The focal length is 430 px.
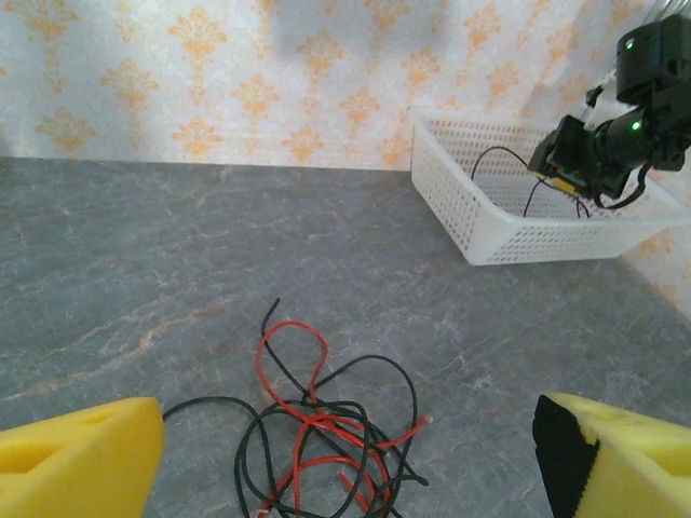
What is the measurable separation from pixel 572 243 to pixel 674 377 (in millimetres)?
185

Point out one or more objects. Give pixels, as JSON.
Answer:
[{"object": "cables", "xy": [325, 433]}]

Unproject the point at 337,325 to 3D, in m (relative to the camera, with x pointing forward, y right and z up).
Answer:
(0.419, -0.003, -0.064)

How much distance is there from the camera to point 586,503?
0.074 m

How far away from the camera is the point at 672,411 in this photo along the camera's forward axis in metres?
0.440

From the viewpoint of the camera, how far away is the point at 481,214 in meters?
0.475

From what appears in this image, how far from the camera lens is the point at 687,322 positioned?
0.570 meters

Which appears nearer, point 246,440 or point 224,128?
point 246,440

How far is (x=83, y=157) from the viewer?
1.677 feet

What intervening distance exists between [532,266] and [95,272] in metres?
0.521

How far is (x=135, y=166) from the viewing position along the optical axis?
20.69 inches

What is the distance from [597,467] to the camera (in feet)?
0.233

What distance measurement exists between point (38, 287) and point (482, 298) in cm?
45.2

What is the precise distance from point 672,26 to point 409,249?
32.8 cm

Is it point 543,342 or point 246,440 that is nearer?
point 246,440

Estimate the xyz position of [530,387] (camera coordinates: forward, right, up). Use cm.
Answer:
(41.9, 18.9, -12.7)

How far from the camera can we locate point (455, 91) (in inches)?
24.13

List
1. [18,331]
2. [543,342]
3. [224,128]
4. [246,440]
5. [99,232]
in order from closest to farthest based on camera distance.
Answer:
[246,440] < [18,331] < [99,232] < [543,342] < [224,128]
